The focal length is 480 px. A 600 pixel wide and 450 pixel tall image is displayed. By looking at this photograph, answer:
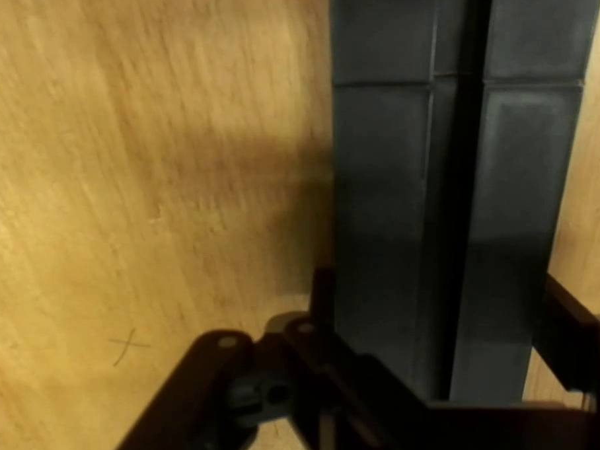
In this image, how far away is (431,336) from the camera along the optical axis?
0.151 metres

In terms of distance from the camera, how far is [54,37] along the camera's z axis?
0.135m

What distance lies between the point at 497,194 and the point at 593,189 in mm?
41

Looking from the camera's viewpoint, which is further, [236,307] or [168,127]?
[236,307]

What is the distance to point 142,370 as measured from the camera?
187 mm

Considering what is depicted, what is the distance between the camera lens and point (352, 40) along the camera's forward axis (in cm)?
11.4

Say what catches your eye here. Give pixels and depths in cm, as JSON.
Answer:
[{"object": "black board", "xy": [443, 232], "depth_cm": 14.0}]

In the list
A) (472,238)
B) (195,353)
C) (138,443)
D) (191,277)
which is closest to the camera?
(138,443)

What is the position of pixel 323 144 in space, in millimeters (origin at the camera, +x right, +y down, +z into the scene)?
(7, -24, 142)

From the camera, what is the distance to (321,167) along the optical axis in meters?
0.146

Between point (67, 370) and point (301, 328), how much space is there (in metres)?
0.115

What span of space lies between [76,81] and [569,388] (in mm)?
161

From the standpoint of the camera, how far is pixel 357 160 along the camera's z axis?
4.97 inches

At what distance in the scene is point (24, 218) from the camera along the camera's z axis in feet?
0.529

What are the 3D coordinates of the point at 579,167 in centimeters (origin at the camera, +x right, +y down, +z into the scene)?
(8.4, -1.7, 14.0)

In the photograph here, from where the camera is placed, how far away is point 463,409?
0.093m

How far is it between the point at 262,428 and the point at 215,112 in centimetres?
12.8

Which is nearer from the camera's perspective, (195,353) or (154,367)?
(195,353)
